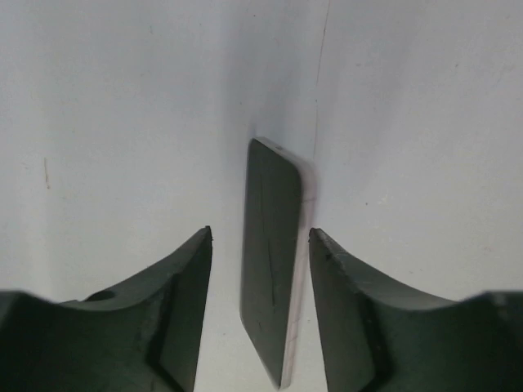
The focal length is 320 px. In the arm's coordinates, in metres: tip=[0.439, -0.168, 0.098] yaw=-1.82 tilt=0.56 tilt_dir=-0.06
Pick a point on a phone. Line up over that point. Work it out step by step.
Phone: at (280, 192)
Spot straight below the gripper: (273, 191)
Error right in the image ≈ 0.004 m
Error up in the image ≈ -0.001 m
Image right, in the arm's axes = (cos(yaw), sin(yaw)) = (cos(-1.82), sin(-1.82)) = (-0.247, -0.969)
Image up, in the arm's axes = (-sin(yaw), cos(yaw)) = (0.969, -0.247)
Move = error right × image right + error up × image up = 0.004 × (-0.247, -0.969) + (-0.001) × (0.969, -0.247) = (-0.002, -0.004) m
Goal = tip + move = (0.439, -0.168) + (-0.002, -0.004) = (0.437, -0.172) m
Length of the move = √((-0.002)² + (-0.004)²) = 0.004 m
Lined up before moving (within 0.02 m)? 0.004 < 0.02, so yes
